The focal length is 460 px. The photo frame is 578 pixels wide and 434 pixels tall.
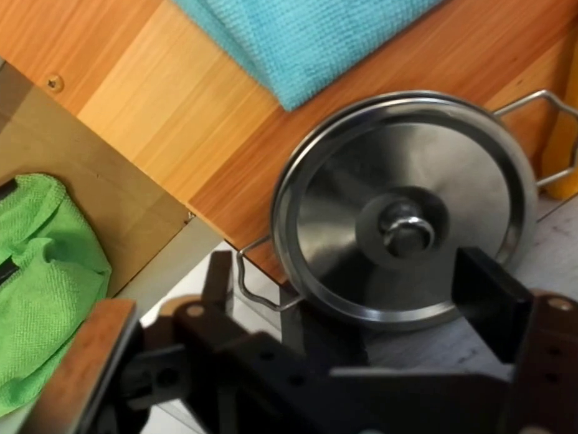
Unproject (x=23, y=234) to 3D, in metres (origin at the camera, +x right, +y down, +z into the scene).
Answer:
(-0.185, 0.012, 0.311)

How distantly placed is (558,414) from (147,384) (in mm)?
76

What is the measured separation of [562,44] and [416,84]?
59 mm

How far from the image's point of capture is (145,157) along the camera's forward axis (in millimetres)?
207

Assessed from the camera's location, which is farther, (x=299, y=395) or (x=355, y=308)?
(x=355, y=308)

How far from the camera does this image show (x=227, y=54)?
188mm

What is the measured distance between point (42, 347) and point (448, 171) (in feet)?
0.924

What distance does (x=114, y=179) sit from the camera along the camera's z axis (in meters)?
0.312

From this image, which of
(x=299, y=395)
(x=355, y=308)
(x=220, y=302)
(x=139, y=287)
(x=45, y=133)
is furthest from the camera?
(x=139, y=287)

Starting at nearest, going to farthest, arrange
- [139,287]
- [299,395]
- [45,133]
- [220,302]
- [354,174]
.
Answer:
[299,395] → [220,302] → [354,174] → [45,133] → [139,287]

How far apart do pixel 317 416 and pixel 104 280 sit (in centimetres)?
28.7

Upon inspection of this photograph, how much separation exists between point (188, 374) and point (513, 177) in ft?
0.443

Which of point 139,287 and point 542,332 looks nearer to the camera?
point 542,332

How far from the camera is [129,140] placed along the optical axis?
20.3cm

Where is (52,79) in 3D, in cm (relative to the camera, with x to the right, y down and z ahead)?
(-10.1, -5.8, 19.0)

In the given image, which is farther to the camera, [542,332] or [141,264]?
[141,264]

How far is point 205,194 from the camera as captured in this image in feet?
0.707

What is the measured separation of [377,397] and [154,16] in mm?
164

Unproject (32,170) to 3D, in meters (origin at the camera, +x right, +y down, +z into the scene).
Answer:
(-0.170, -0.031, 0.297)

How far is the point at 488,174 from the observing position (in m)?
0.171

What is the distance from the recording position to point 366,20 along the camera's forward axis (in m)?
0.168

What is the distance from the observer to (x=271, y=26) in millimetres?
168

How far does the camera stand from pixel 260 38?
6.56 inches
